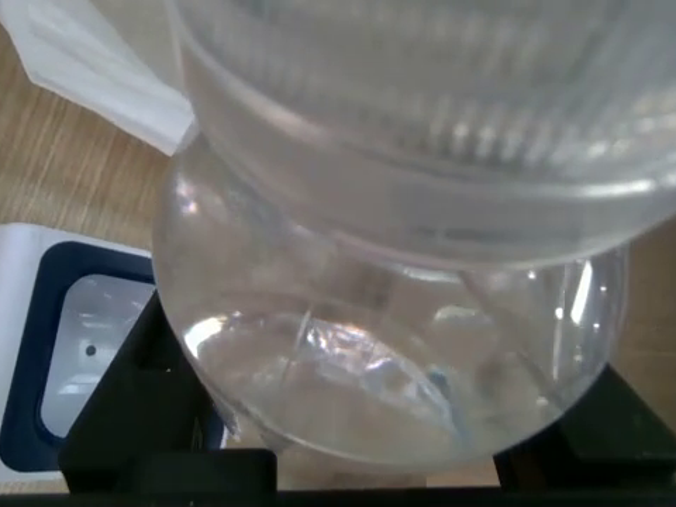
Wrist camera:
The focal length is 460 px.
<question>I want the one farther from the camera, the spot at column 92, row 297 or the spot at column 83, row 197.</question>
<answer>the spot at column 83, row 197</answer>
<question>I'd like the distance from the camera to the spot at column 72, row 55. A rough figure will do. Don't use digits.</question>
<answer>one hundred eighty-eight millimetres</answer>
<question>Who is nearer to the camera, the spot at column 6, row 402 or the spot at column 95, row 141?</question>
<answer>the spot at column 6, row 402</answer>
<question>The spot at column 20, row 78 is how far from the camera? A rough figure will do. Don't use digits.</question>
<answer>two hundred nine millimetres</answer>
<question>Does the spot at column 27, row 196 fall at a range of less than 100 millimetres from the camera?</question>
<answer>no</answer>
